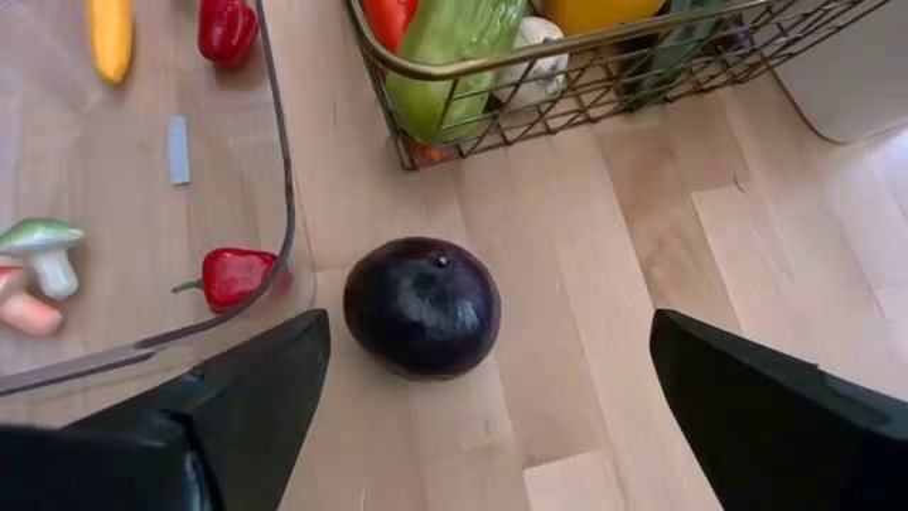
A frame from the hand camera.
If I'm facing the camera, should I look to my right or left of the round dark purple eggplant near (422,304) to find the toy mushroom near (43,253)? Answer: Right.
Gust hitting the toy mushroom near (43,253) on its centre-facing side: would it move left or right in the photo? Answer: Left.
